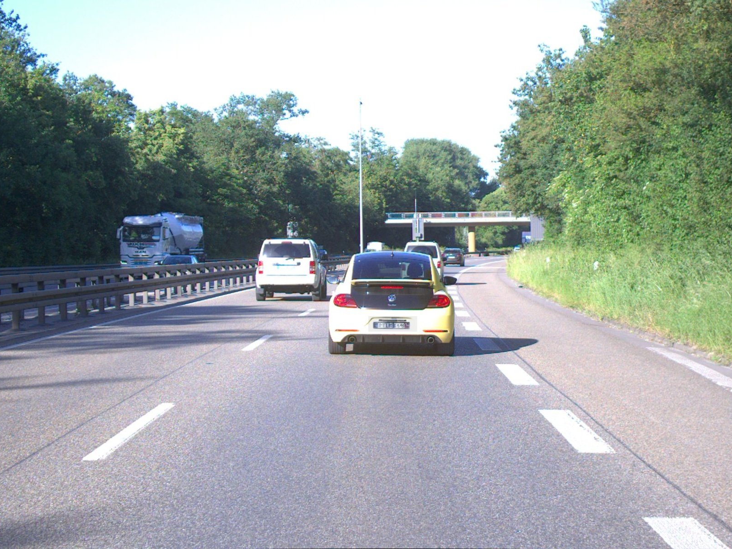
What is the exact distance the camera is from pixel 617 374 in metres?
18.8

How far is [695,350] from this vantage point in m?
23.9

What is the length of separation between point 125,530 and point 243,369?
10.6 m

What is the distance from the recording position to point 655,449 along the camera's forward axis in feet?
39.3

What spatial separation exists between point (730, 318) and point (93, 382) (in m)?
9.91

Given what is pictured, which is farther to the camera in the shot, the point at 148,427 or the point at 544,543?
the point at 148,427

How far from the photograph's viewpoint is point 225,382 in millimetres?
17323

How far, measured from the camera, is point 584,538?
8293 mm

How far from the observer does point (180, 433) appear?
12645 millimetres

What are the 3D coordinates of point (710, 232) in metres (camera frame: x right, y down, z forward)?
(9.14, -1.10, 41.57)

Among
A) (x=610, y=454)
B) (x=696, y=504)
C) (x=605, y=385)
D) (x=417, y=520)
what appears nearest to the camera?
(x=417, y=520)

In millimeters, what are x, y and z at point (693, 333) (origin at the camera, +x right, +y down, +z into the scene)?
(5248, 943, 25058)

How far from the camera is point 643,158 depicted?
53.4 metres

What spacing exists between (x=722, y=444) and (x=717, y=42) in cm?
3623

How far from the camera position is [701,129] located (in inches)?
1573

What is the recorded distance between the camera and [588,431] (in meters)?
13.1

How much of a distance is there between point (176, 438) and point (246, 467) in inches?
67.6

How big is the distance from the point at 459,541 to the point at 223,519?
139cm

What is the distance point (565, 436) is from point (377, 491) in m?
3.38

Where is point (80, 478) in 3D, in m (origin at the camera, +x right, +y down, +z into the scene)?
(-1.85, 1.31, 10.19)

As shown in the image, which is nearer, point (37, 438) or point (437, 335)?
point (37, 438)

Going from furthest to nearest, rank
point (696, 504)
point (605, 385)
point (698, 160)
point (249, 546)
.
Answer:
point (698, 160) > point (605, 385) > point (696, 504) > point (249, 546)
